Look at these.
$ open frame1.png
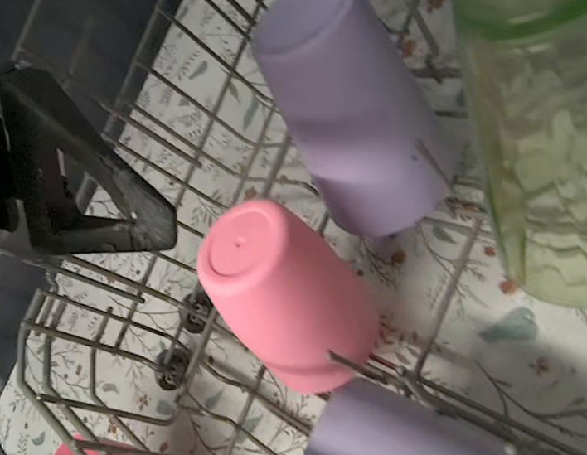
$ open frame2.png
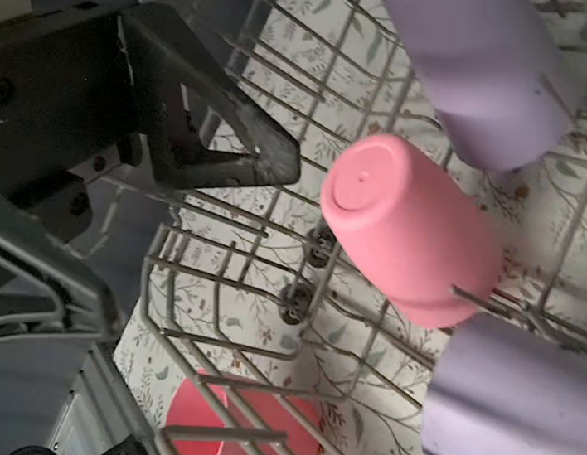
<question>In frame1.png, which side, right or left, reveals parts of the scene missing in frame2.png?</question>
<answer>right</answer>
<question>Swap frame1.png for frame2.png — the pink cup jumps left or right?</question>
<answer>right</answer>
